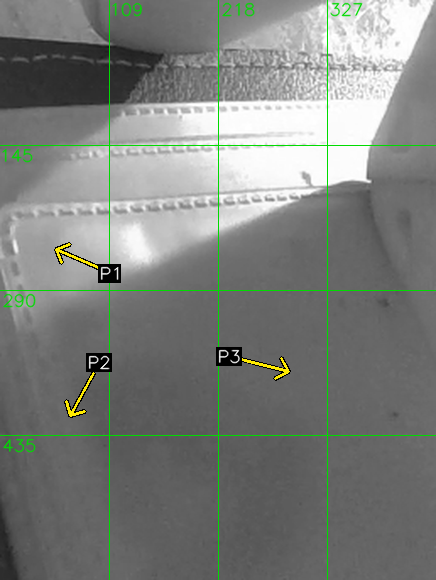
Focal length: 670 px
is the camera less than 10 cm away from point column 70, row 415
yes
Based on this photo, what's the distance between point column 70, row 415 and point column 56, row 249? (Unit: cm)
About 1.6 cm.
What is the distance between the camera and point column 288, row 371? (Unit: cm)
The depth is 7.4 cm.
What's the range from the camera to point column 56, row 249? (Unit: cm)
The camera is 6.6 cm from point column 56, row 249.
